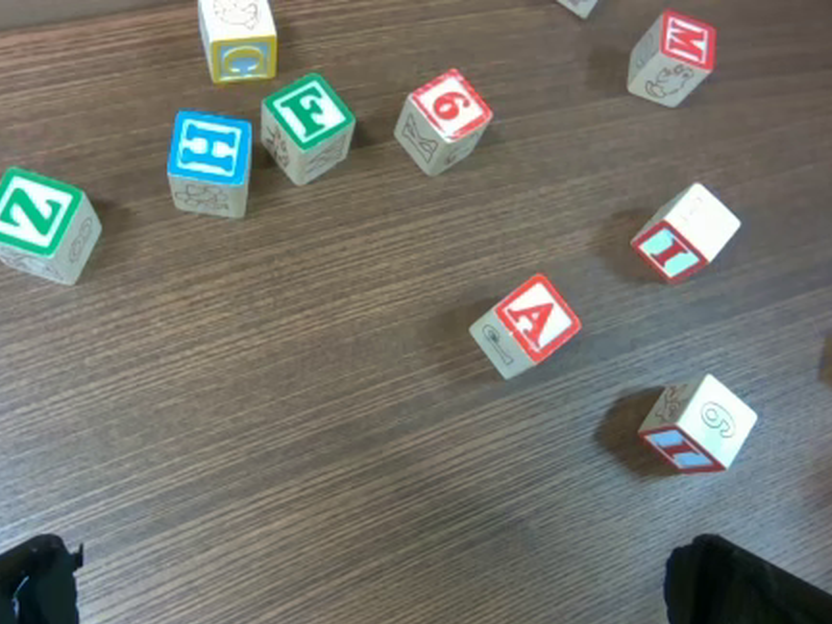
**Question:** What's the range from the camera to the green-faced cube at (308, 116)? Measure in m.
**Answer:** Its depth is about 0.265 m.

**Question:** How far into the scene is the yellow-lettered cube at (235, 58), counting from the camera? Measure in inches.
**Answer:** Roughly 11.1 in.

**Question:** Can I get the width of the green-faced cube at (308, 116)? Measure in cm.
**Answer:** About 3.8 cm.

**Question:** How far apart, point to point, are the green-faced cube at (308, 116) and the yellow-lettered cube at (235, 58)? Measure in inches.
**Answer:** They're about 2.0 in apart.

